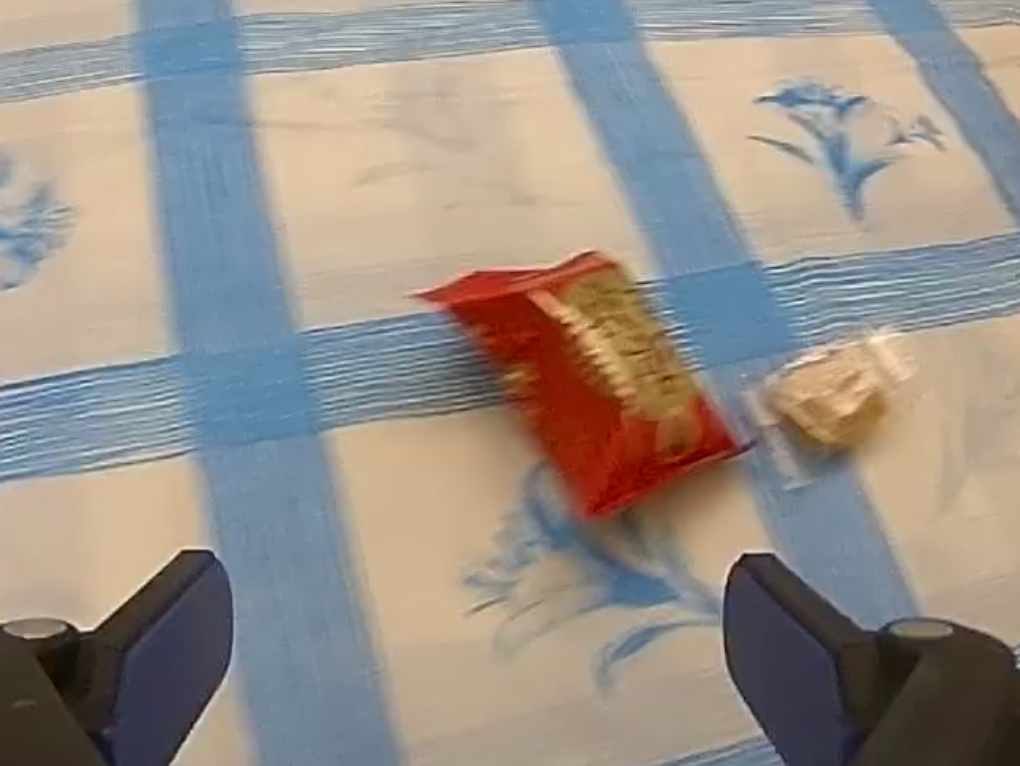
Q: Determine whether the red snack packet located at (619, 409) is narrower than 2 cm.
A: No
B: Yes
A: A
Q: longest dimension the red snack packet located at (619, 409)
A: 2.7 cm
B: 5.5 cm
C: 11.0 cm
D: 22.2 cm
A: B
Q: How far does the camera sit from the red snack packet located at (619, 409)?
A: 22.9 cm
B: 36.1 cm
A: A
